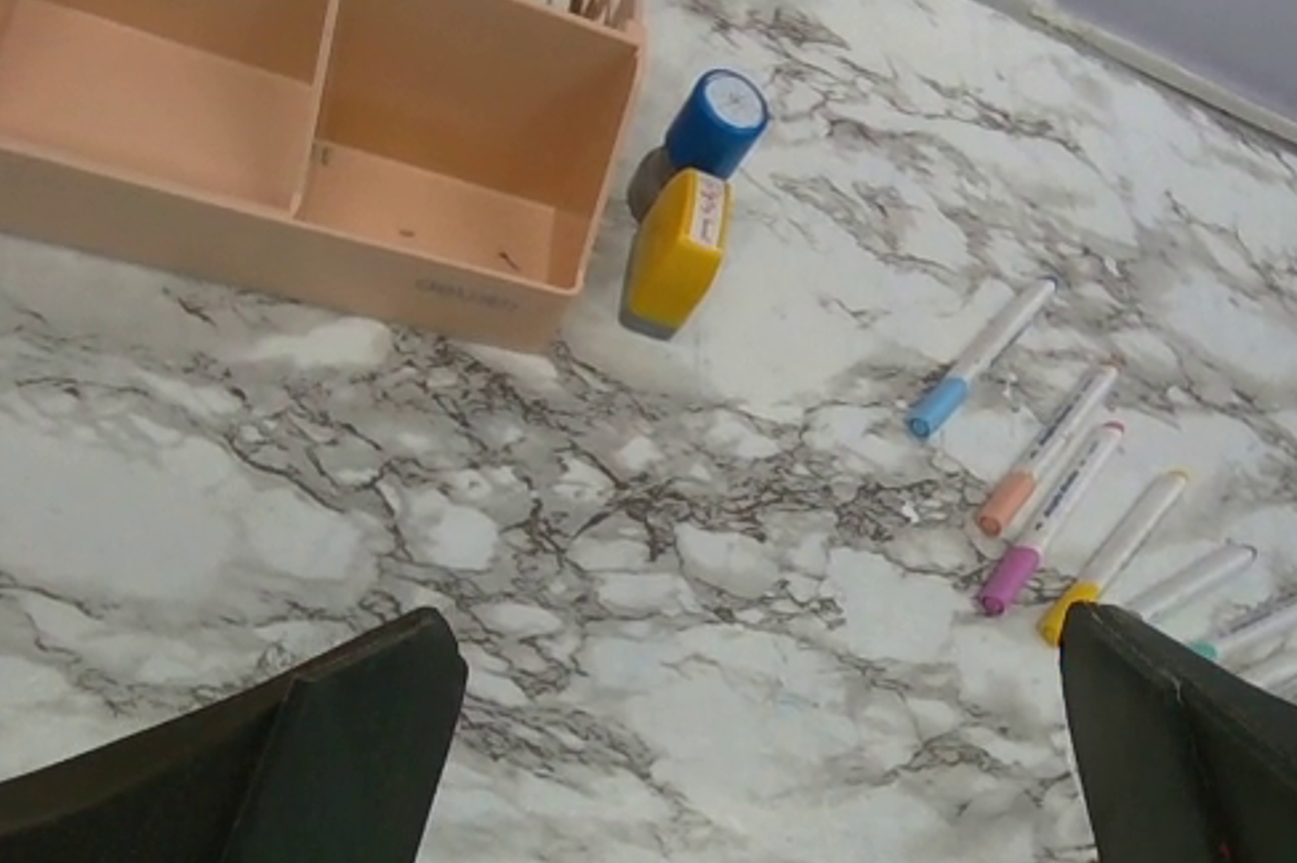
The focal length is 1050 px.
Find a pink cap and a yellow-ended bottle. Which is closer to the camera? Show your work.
Pink cap: at (1021, 563), depth ≈ 41.7 cm
Yellow-ended bottle: at (677, 251), depth ≈ 34.3 cm
Comparison: 34.3 < 41.7
Answer: yellow-ended bottle
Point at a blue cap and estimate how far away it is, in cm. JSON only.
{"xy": [933, 411], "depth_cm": 42.3}
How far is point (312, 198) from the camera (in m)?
0.335
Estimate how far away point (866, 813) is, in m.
0.357
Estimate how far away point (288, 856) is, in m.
0.099
